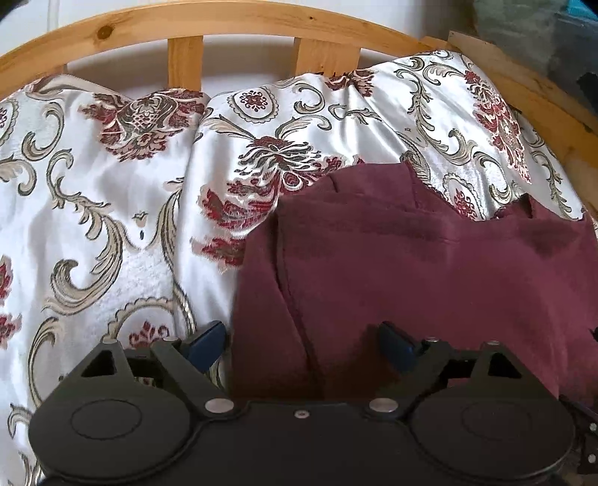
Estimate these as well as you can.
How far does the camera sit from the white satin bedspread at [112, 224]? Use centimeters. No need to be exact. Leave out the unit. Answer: 18
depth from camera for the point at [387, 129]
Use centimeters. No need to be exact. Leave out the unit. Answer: 27
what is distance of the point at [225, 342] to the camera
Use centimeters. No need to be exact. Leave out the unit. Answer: 14
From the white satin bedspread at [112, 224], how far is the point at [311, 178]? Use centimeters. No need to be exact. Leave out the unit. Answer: 16
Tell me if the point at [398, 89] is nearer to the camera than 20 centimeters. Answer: nope
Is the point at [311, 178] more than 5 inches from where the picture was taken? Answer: yep
